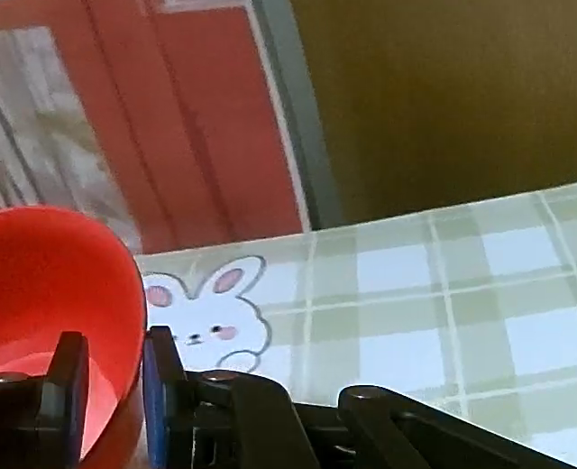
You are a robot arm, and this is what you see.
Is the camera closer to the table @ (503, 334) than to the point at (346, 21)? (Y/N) Y
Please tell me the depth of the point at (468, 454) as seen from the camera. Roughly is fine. About 8 centimeters from the camera.
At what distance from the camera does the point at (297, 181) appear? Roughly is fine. Depth: 38 centimeters.
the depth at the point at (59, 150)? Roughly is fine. Close to 38 centimeters.
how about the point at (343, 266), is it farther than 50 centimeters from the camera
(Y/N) N
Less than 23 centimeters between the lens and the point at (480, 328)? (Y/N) N
